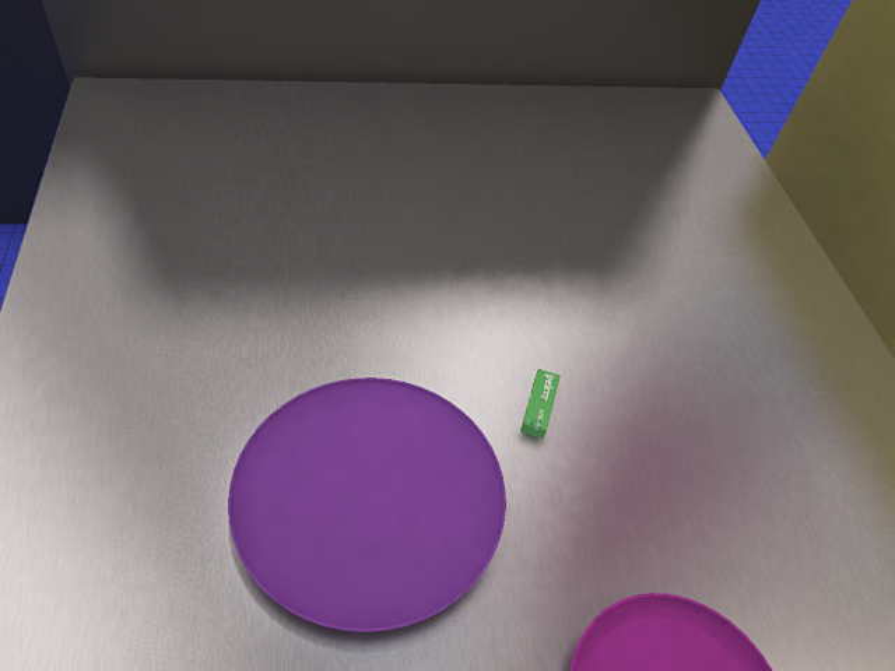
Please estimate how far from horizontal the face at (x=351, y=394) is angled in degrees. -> 26 deg
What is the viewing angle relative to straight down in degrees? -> 40 deg
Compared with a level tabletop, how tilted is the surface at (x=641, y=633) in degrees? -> 0 deg
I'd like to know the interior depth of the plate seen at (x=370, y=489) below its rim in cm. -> 1.1 cm
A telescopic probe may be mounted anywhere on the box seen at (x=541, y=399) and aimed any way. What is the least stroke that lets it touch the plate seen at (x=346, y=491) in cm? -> 3.6 cm
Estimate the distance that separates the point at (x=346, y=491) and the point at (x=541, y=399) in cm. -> 18.3 cm
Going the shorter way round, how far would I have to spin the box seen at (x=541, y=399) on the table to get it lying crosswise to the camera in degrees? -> 73 deg
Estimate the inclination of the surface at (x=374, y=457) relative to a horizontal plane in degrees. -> 0 deg
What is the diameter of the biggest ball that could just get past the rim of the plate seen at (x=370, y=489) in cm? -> 20.4 cm
